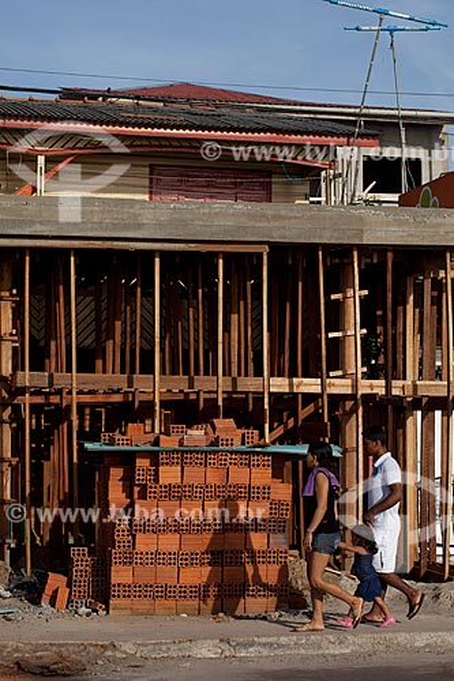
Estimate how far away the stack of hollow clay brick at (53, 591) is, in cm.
1257.8
